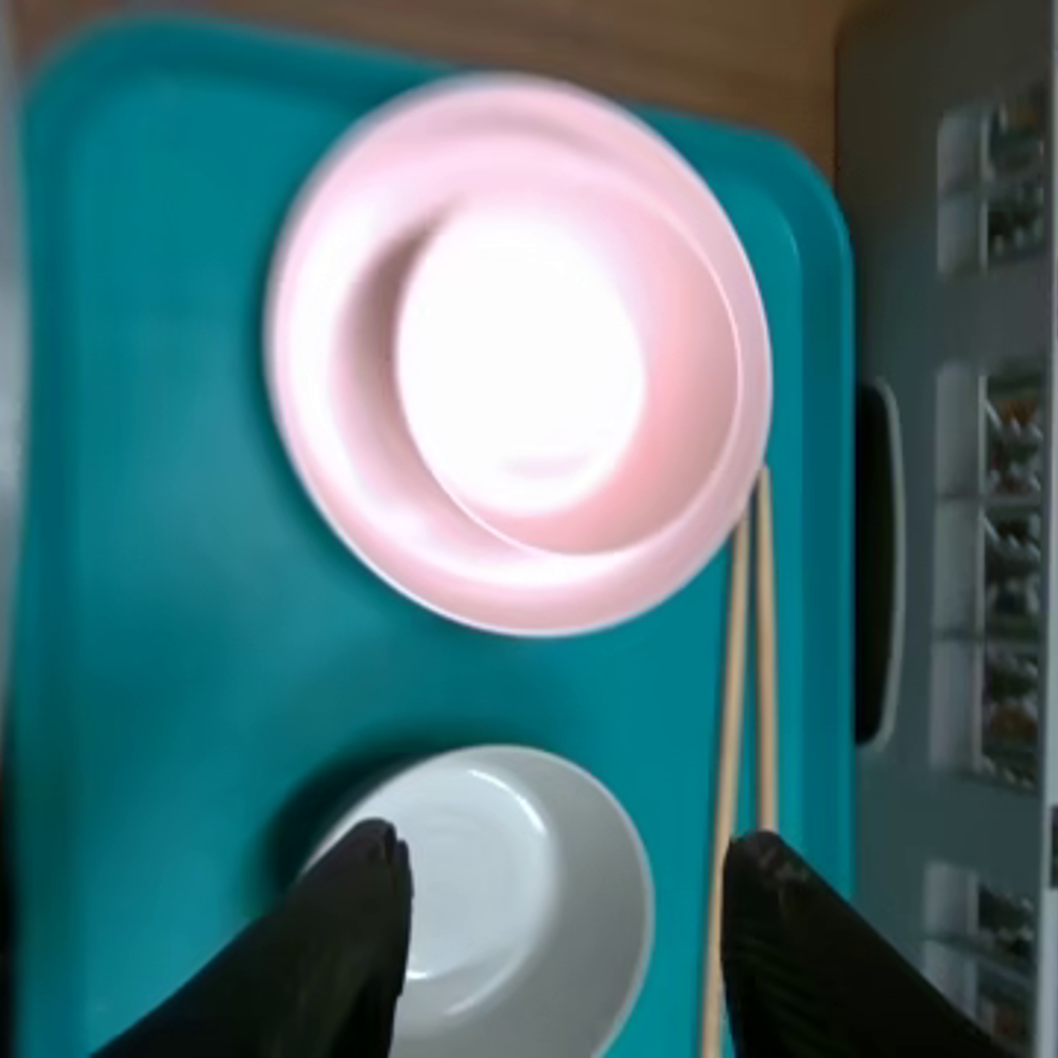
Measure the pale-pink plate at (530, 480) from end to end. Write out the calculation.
Real size: about 18.6 cm
Edges: (518, 77), (518, 633)
Size in the image = 633 - 77 = 556 px
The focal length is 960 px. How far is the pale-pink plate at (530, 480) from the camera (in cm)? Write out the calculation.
Distance = focal length * real size / size in the image = 960 * 18.6 / 556 = 32.1 cm
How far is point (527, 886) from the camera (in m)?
0.339
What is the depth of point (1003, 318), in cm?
34.3
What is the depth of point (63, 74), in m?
0.267
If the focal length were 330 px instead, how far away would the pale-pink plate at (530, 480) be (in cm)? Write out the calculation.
Distance = focal length * real size / size in the image = 330 * 18.6 / 556 = 11.0 cm
